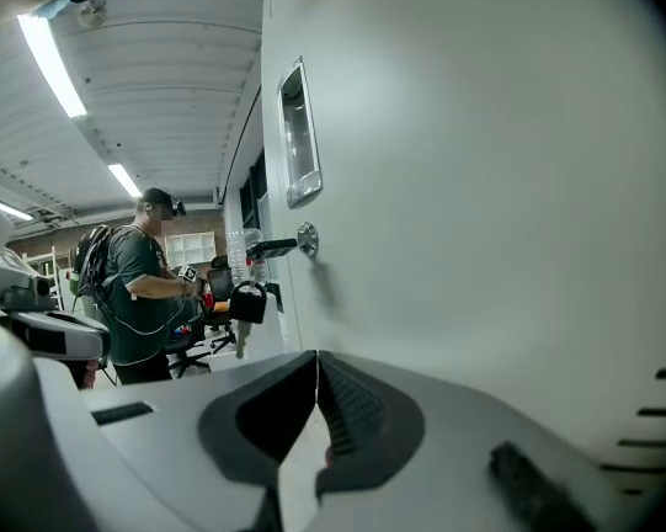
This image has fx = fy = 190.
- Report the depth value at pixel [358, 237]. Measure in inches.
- About 3 in from the camera.
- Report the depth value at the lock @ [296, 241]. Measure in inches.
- 4 in or so.
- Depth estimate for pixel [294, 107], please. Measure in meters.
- 0.10 m, roughly.
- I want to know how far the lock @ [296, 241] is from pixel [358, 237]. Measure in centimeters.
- ~4 cm
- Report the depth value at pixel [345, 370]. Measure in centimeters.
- It's 8 cm away.
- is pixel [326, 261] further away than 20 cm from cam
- no
